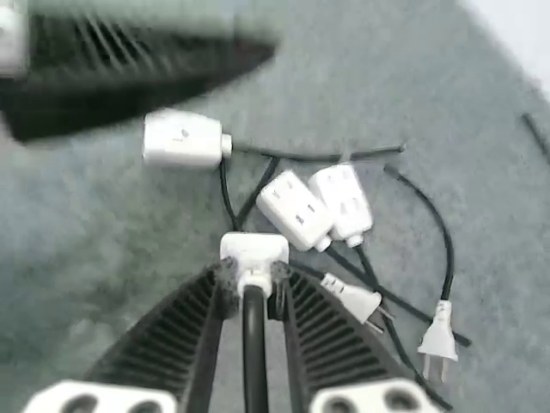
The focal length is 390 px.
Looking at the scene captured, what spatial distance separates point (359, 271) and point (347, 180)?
0.064m

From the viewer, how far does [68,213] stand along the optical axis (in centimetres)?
23.9

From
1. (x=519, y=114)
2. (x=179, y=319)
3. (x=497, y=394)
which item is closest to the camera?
(x=179, y=319)

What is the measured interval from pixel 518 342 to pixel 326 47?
0.916ft

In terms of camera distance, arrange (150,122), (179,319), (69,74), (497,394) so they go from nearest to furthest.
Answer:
(69,74)
(179,319)
(150,122)
(497,394)

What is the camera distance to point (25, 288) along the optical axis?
0.220 m

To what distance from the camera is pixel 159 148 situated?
24.4cm

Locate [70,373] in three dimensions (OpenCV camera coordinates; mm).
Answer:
(-118, 91, 213)

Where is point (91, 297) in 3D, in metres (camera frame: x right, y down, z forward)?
(-0.113, 0.053, 0.227)

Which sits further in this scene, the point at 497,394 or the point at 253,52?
the point at 497,394

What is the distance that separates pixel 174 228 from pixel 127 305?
5.4 centimetres

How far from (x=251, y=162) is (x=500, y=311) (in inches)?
8.63

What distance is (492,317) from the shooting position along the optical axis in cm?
29.2

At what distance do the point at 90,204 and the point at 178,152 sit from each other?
0.206ft

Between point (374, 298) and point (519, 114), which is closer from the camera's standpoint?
point (374, 298)

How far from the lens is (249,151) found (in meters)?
0.281

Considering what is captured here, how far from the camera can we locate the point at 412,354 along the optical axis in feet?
0.875

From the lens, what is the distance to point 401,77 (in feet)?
1.129

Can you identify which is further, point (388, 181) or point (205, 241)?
point (388, 181)

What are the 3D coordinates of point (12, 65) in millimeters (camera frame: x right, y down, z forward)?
(-48, -25, 68)

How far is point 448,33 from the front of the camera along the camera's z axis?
37.8 cm

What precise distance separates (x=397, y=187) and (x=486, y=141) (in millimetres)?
107

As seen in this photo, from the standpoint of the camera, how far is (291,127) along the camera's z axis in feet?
0.980
